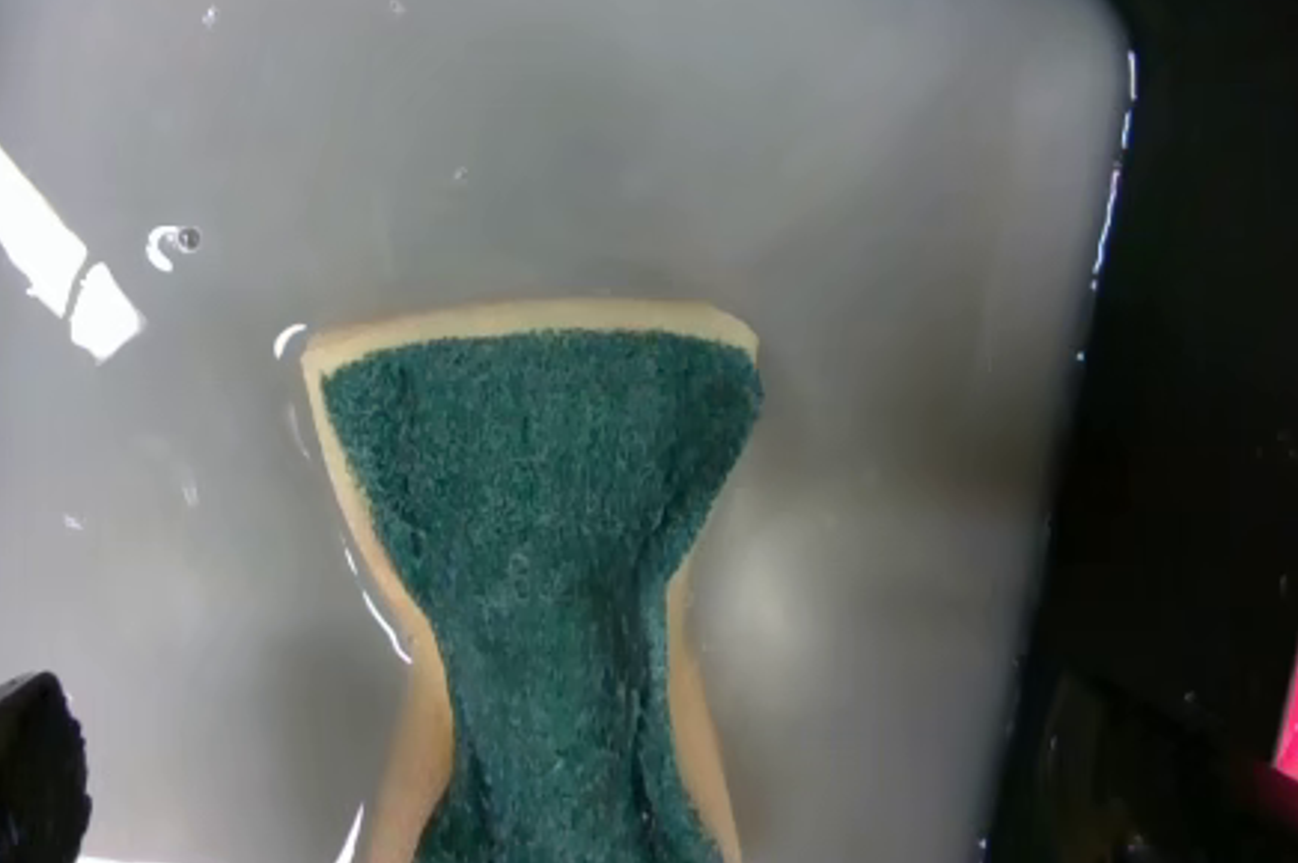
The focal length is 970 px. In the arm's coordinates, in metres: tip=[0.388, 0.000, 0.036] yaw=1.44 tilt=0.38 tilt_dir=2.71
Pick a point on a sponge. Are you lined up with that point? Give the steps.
Sponge: pixel (534, 424)
Where the gripper would land: (541, 673)
Offset right in the image ≈ -0.001 m
Offset up in the image ≈ 0.028 m
Image right, in the arm's axes = (cos(yaw), sin(yaw)) = (cos(1.44), sin(1.44)) = (0.130, 0.991)
Image up, in the arm's axes = (-sin(yaw), cos(yaw)) = (-0.991, 0.130)
Move = offset right * image right + offset up * image up = -0.001 * (0.130, 0.991) + 0.028 * (-0.991, 0.130) = (-0.028, 0.003) m
New position = tip + move = (0.388, 0.000) + (-0.028, 0.003) = (0.360, 0.003) m
Distance to move = sqrt((-0.028)^2 + 0.003^2) = 0.028 m
Lined up (within 0.02 m)? 0.028 >= 0.02, so no
